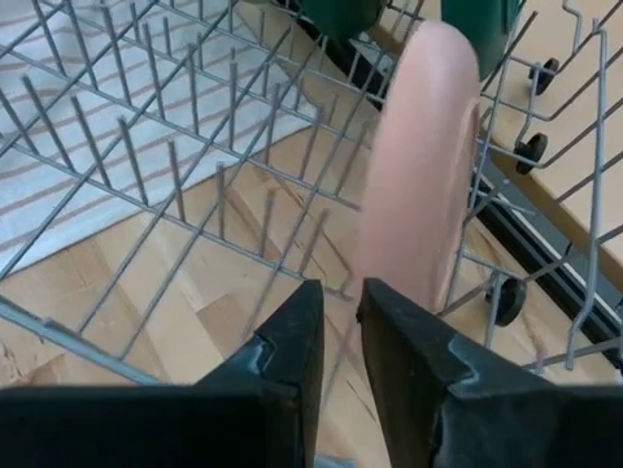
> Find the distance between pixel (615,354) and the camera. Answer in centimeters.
Around 36.8 cm
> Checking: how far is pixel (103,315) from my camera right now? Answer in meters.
Around 0.325 m
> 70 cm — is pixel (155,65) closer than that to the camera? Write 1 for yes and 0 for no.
1
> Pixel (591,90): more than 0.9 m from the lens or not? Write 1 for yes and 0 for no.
0
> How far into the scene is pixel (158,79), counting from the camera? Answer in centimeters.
Around 42.7 cm
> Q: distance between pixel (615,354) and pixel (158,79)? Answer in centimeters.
Around 49.9 cm
